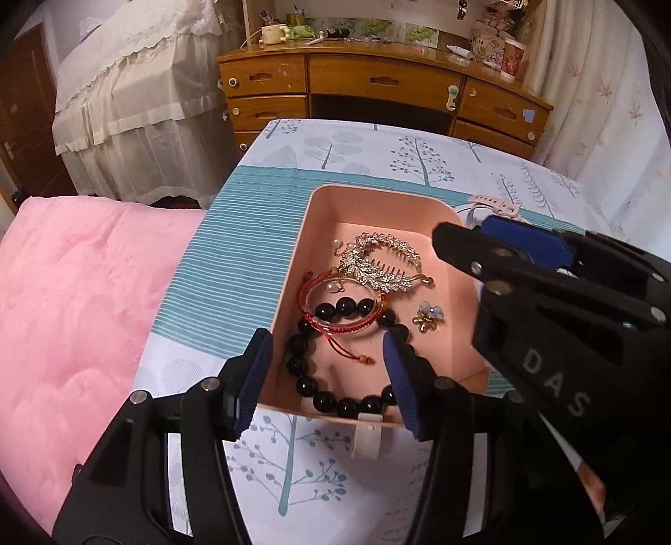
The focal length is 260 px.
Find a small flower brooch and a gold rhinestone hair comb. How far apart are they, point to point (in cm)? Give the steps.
Small flower brooch: at (429, 317), depth ≈ 18.0 cm
Gold rhinestone hair comb: at (380, 262), depth ≈ 21.5 cm
Offset across the image ≈ 5.2 cm
Depth offset = 21.5 − 18.0 = 3.5 cm
Distance = √(offset across the image² + depth offset²) = √(5.2² + 3.5²) = 6.3 cm
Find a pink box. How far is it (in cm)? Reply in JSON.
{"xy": [294, 269], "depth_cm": 16.8}
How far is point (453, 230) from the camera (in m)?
0.108
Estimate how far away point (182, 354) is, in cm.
17.2
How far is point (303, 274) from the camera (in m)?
0.194
